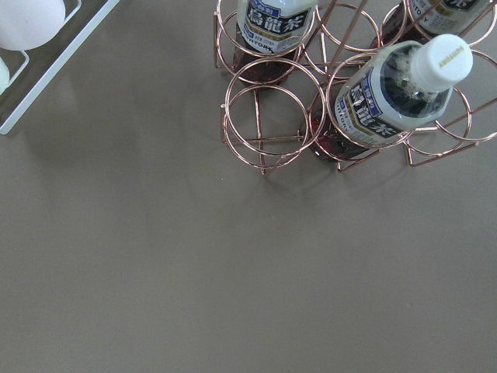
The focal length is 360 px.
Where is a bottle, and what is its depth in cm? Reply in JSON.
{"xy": [399, 92], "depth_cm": 23.7}
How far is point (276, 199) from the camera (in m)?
0.409
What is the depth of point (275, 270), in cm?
39.9
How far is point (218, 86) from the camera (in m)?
0.421
